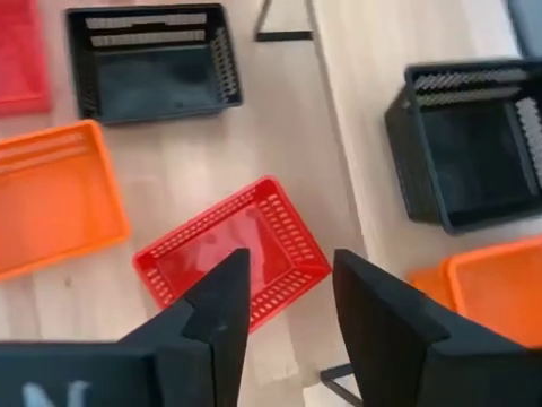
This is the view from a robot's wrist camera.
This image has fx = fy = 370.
Input: Want the black basket at (154, 57) closer to the image centre? Push it from which side, right or left?
Output: left
Input: If you stood in front of the camera, facing it, which way, right or left, would you turn your head to look straight at the black basket at (154, 57)?
Output: right
Input: On a centred gripper, which side is a bumper pad against the orange basket at (12, 199) least needed, right or left?
Output: right
